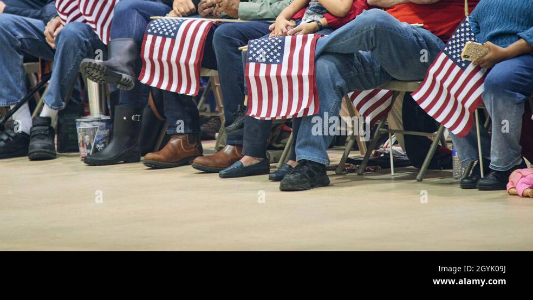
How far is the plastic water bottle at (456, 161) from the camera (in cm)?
1050.8
